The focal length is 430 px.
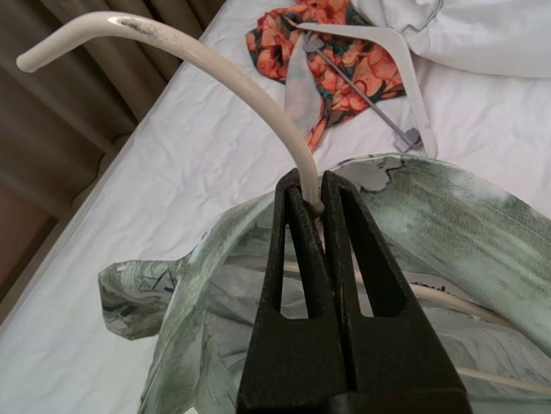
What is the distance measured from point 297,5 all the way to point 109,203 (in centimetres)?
61.3

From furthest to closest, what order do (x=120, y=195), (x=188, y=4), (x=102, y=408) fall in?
1. (x=188, y=4)
2. (x=120, y=195)
3. (x=102, y=408)

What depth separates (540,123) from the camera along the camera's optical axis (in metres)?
0.749

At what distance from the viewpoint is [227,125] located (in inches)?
37.44

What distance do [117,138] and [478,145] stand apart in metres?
1.588

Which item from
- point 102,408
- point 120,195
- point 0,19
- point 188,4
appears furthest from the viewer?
point 188,4

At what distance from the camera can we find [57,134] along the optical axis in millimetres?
1737

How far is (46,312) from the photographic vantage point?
0.872 metres

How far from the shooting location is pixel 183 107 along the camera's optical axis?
3.316ft

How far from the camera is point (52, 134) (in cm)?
172.4

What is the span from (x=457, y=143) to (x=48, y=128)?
5.068ft

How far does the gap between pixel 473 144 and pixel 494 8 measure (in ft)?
0.757

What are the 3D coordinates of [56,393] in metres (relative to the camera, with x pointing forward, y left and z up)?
(0.788, 0.399, -0.339)

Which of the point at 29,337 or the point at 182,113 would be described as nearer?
the point at 29,337

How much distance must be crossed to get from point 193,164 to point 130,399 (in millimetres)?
468

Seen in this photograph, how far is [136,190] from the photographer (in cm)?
94.2

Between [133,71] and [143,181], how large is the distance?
2.846ft

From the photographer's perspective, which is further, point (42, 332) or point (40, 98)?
point (40, 98)

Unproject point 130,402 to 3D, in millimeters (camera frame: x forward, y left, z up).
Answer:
(736, 247, -332)

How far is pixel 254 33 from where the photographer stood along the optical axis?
0.980 meters

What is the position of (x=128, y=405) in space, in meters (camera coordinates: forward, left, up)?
(0.737, 0.250, -0.337)

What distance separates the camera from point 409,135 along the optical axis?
2.675 feet
